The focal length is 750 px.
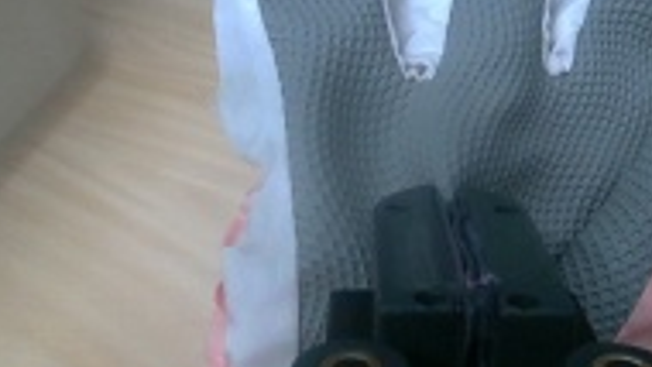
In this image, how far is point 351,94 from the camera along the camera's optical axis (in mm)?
115

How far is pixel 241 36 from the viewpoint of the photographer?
0.12m

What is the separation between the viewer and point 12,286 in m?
0.28

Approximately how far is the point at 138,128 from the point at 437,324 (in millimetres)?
260

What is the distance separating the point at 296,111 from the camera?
11.1 cm

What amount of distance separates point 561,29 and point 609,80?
0.47 inches

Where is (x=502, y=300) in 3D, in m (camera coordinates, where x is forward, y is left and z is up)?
(0.075, -0.018, -0.012)

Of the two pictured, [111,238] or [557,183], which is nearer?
[557,183]

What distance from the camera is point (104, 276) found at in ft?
0.90

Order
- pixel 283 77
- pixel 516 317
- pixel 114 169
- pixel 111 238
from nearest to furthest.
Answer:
pixel 516 317
pixel 283 77
pixel 111 238
pixel 114 169

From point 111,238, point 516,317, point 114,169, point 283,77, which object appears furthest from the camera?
point 114,169

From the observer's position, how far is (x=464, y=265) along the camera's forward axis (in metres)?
0.09

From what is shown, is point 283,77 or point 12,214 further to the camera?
point 12,214

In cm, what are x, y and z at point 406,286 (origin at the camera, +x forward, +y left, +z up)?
(8.0, -0.9, -1.1)

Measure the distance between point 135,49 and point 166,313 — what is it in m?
0.14

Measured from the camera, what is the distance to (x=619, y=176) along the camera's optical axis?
11.5cm

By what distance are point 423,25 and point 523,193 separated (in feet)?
0.10

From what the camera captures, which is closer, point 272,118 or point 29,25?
point 272,118

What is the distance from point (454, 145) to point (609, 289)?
0.03 metres

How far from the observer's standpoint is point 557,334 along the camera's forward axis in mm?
74

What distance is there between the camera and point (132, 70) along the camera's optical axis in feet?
1.11

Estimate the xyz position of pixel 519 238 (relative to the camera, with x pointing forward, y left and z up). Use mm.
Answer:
(89, -24, -7)
